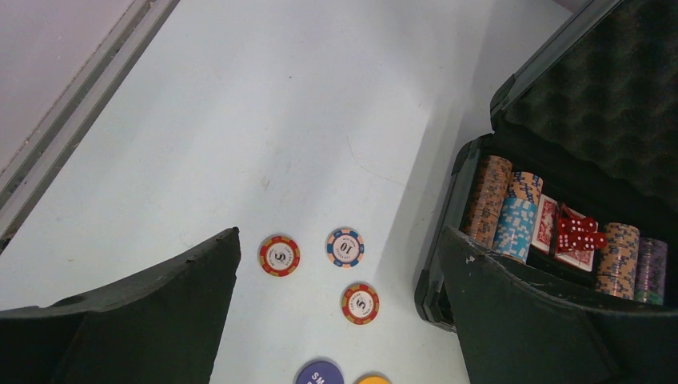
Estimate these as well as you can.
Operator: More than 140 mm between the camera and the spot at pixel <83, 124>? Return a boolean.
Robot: true
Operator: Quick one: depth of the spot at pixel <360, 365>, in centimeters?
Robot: It's 34.2 cm away.
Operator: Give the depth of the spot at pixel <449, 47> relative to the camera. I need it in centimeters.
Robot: Somewhere near 45.8 cm.
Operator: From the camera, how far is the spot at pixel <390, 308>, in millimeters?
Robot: 362 mm or so.
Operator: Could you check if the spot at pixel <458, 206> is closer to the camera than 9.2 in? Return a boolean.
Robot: false
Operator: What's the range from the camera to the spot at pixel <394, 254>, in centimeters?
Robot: Its depth is about 37.6 cm.
